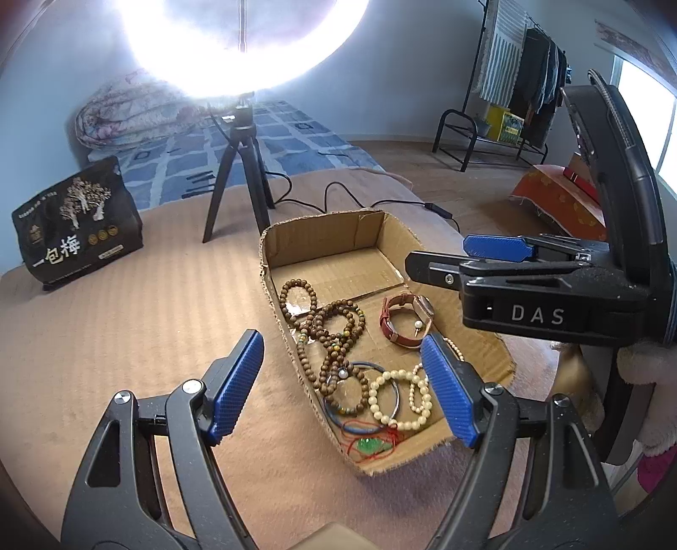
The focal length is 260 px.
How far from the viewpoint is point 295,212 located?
41.8cm

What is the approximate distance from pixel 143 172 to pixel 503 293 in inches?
30.73

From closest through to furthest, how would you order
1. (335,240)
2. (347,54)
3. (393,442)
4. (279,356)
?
(393,442) → (279,356) → (335,240) → (347,54)

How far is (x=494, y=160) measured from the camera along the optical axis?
193.4 centimetres

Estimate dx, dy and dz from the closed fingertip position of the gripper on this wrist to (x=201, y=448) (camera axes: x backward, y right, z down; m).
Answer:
(0.084, -0.035, 0.011)

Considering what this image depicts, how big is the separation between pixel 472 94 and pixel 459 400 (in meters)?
1.967

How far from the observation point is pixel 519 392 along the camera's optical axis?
0.226m

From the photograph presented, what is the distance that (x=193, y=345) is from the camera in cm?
23.5

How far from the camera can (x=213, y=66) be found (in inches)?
7.26

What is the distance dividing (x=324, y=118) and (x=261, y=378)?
1.652 m

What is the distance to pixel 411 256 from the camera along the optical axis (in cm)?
15.0

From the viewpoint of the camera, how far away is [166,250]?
1.067 feet

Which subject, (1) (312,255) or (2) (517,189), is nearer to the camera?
(1) (312,255)

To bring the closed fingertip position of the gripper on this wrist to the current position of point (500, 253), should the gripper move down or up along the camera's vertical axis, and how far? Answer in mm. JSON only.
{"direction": "up", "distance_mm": 45}

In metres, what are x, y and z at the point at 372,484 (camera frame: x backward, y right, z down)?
(-0.162, 0.027, 0.184)

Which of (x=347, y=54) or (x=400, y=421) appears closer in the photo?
(x=400, y=421)

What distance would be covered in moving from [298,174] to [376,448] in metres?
0.490

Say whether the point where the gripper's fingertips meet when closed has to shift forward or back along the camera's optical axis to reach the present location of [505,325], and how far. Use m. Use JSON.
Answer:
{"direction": "back", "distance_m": 0.050}

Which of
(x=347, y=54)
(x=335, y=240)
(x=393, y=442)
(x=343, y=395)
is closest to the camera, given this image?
(x=393, y=442)

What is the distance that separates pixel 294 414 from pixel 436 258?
0.178 m

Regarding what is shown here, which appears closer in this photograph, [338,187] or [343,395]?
[343,395]

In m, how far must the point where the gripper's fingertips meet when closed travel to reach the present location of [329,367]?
0.117

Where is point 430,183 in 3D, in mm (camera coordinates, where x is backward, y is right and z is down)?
(-1322, 499, -458)

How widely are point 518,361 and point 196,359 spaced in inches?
14.77

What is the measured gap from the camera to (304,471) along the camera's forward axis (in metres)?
0.166

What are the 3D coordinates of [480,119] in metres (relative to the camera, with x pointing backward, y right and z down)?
(-1.491, 1.035, -1.088)

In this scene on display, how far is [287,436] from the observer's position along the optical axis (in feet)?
0.616
